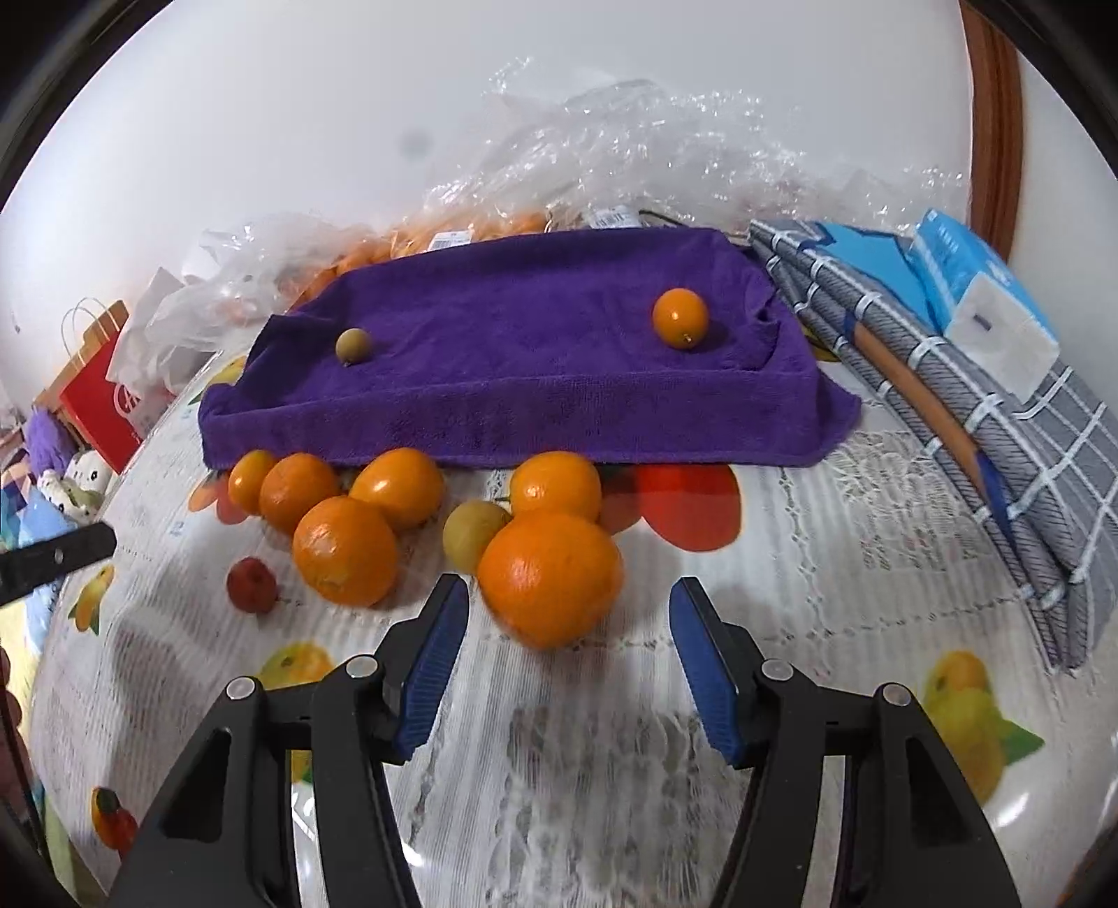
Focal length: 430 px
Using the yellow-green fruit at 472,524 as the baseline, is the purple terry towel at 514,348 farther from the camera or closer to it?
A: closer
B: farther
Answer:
B
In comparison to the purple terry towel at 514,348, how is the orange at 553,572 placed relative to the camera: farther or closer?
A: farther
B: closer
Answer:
B
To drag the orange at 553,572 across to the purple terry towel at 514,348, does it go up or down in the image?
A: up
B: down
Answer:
A
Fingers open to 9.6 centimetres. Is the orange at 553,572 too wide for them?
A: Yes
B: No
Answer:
B
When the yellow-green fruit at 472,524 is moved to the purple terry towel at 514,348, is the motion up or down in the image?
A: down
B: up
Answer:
B
